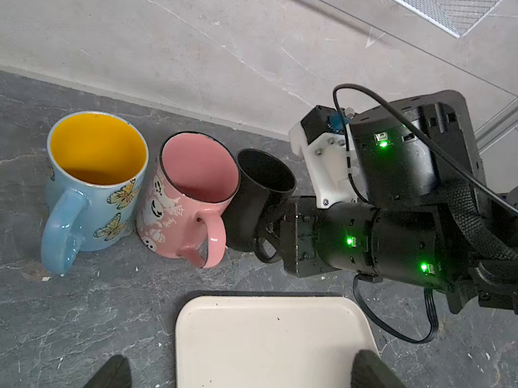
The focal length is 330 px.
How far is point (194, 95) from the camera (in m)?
0.564
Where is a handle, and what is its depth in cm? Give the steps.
Position in the image: (61, 242)
Edge pixels: (53, 273), (73, 189)
Apparent span = √((73 − 53)² + (273 − 189)²) = 86 px
Physical span ≈ 7.1 cm
Distance from the camera = focal length × physical span ÷ apparent span = 330 × 7.1 ÷ 86 = 27.2 cm
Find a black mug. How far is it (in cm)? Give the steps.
Position in the image: (258, 168)
Edge pixels: (246, 251), (269, 154)
Apparent span = √((269 − 246)² + (251 − 154)²) = 100 px
Physical span ≈ 11.6 cm
Distance from the camera = focal length × physical span ÷ apparent span = 330 × 11.6 ÷ 100 = 38.3 cm
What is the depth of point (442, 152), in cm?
19.2
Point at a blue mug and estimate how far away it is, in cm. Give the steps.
Position in the image: (97, 150)
Edge pixels: (91, 251), (99, 112)
Apparent span = √((99 − 91)² + (251 − 112)²) = 139 px
Physical span ≈ 13.1 cm
Distance from the camera = focal length × physical span ÷ apparent span = 330 × 13.1 ÷ 139 = 31.1 cm
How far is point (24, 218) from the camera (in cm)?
34.7
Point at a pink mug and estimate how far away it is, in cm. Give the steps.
Position in the image: (195, 180)
Edge pixels: (172, 257), (211, 137)
Apparent span = √((211 − 172)² + (257 − 137)²) = 126 px
Physical span ≈ 13.4 cm
Distance from the camera = focal length × physical span ÷ apparent span = 330 × 13.4 ÷ 126 = 35.1 cm
